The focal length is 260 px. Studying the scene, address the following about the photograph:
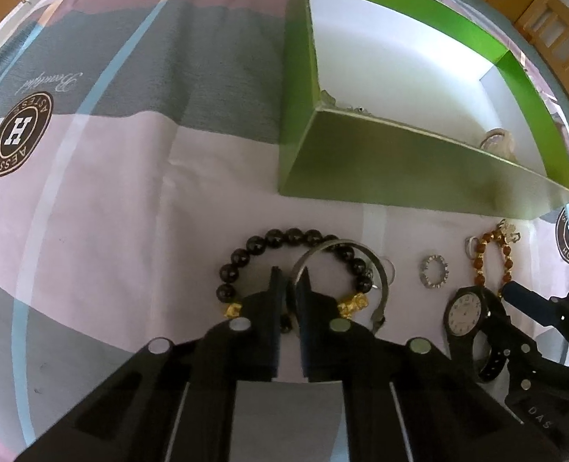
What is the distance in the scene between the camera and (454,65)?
8.48 inches

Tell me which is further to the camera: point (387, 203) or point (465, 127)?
point (465, 127)

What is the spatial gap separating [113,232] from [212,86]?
0.363ft

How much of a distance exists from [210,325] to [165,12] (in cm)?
25.9

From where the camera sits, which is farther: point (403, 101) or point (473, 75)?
point (473, 75)

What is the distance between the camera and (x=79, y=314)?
0.100 m

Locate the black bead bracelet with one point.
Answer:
(296, 238)

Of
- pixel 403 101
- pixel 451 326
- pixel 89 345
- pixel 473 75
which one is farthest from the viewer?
pixel 473 75

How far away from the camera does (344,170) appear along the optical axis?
0.353 feet

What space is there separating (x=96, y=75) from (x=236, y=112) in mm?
124

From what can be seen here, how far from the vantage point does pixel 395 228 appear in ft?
0.480

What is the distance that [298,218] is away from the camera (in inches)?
5.36

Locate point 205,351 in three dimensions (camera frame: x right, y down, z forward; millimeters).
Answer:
(-23, 35, 68)

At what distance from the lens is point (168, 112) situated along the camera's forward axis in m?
0.134

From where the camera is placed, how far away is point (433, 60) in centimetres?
21.1

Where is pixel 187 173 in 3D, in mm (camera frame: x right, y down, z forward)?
(-52, -30, 130)

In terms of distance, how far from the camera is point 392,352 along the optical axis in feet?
0.240

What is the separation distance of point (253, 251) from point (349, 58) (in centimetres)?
17.7

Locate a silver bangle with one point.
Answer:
(373, 261)
